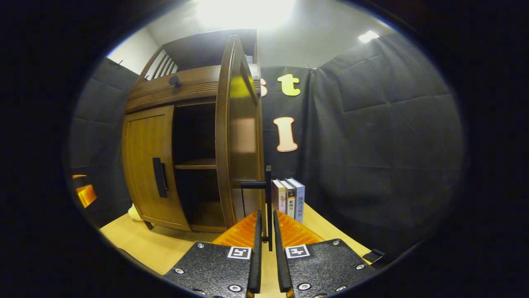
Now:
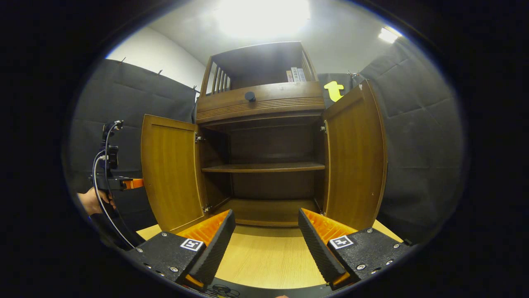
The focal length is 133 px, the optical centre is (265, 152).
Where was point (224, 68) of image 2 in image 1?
[172, 55]
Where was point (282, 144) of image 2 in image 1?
hidden
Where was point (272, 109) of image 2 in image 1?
[194, 94]
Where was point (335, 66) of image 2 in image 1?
[294, 60]
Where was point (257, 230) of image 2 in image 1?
[193, 235]
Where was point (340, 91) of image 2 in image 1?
[295, 84]
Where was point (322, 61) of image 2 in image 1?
[281, 54]
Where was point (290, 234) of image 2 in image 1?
hidden
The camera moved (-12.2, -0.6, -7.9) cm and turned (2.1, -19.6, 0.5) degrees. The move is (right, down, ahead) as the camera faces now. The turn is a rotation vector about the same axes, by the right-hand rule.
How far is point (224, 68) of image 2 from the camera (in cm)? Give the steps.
Same point in image 1: (172, 55)
Lens distortion: too large to triangulate
Depth ~ 74.6 cm
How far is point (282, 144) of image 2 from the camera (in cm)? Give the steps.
Same point in image 1: hidden, so can't triangulate
Depth ~ 81.0 cm
